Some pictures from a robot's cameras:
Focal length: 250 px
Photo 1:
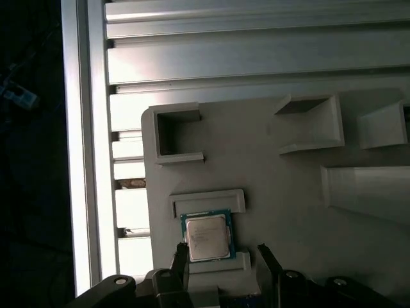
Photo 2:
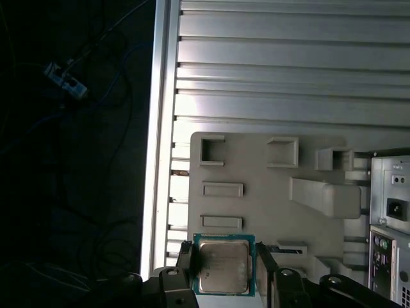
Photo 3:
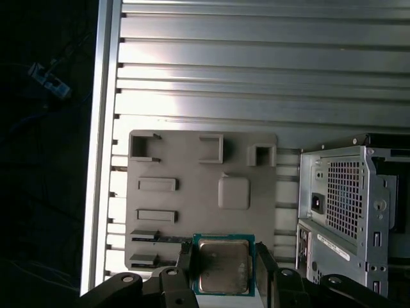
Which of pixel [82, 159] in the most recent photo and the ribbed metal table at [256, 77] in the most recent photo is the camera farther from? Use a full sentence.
Of pixel [82, 159] in the most recent photo and the ribbed metal table at [256, 77] in the most recent photo, the more distant from the viewpoint is pixel [82, 159] in the most recent photo.
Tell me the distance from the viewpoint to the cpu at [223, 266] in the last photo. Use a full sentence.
The z-distance from the camera to the cpu at [223, 266] in the last photo is 15.2 cm.
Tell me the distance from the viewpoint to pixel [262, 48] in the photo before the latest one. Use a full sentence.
In camera coordinates, pixel [262, 48] in the photo before the latest one has a depth of 37.0 cm.
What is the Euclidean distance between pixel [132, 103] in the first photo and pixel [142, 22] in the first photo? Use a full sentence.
As the crow flies, pixel [132, 103] in the first photo to pixel [142, 22] in the first photo is 7.2 cm.
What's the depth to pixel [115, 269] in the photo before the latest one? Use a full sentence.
Relative to the camera, pixel [115, 269] in the photo before the latest one sits at a depth of 121.4 cm.
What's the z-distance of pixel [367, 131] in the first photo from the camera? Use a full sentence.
In camera coordinates, pixel [367, 131] in the first photo has a depth of 19.8 cm.
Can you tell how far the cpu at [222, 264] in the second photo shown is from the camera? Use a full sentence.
Relative to the camera, the cpu at [222, 264] in the second photo shown sits at a depth of 15.0 cm.
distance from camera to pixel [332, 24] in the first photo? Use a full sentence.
Along the camera's viewing axis, pixel [332, 24] in the first photo is 21.6 cm out.
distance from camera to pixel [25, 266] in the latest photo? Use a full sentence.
Along the camera's viewing axis, pixel [25, 266] in the latest photo is 126.6 cm out.
